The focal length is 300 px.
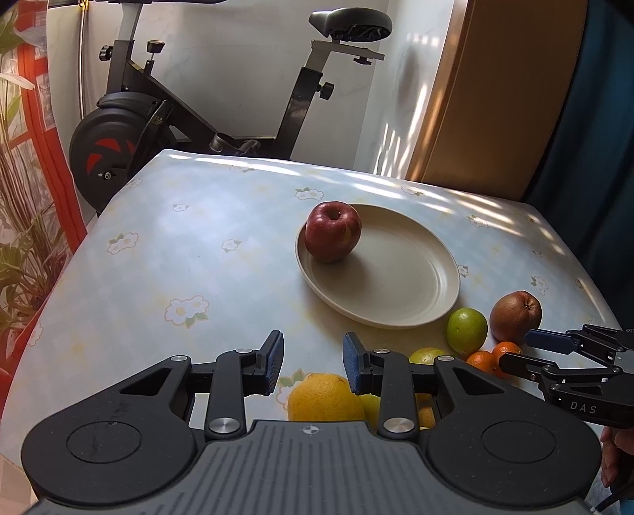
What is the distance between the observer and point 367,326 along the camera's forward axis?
293 millimetres

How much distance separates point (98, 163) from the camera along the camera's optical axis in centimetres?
78.1

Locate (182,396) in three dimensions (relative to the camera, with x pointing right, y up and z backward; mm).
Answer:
(-39, -38, -77)

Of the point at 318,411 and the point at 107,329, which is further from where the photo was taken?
the point at 107,329

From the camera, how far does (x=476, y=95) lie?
442 millimetres

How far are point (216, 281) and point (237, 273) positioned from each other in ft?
0.083

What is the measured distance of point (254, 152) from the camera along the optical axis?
66.5 cm

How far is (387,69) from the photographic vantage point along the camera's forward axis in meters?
0.776

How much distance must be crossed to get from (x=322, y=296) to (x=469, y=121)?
491 millimetres

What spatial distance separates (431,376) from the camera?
3.63 inches

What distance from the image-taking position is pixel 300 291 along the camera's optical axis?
1.029ft

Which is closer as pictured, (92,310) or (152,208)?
(92,310)

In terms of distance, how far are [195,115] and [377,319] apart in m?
0.791

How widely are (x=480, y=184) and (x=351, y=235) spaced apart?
0.480m

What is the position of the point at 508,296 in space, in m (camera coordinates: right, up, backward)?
(0.224, -0.032, -0.286)

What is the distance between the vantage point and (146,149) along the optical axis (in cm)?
76.0

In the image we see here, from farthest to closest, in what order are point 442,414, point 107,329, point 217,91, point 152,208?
point 217,91, point 152,208, point 107,329, point 442,414
